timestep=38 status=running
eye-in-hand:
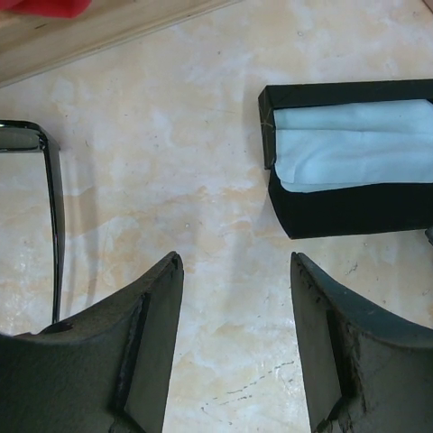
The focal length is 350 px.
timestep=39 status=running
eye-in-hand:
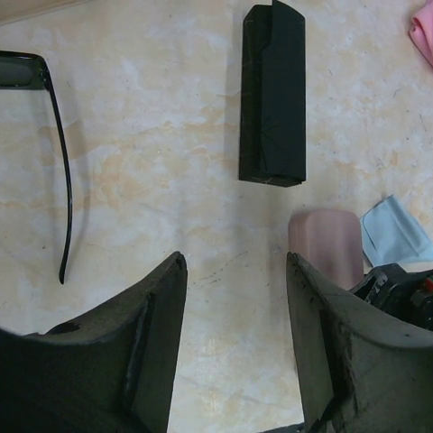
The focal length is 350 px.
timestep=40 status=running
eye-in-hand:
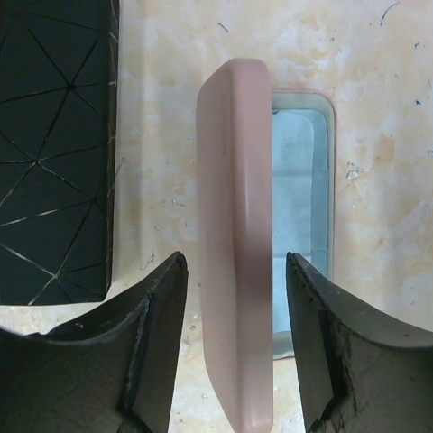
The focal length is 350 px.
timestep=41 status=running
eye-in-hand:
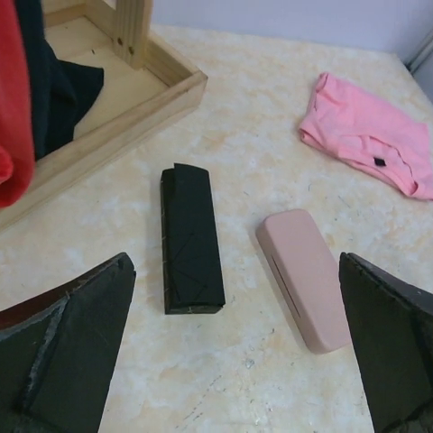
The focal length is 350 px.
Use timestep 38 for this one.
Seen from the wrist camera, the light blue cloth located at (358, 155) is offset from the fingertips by 85 mm to the right.
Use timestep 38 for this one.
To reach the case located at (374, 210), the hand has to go right.
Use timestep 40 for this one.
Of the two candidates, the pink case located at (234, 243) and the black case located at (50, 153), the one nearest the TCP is the pink case.
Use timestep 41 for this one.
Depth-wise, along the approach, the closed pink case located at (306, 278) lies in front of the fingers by 117 mm.
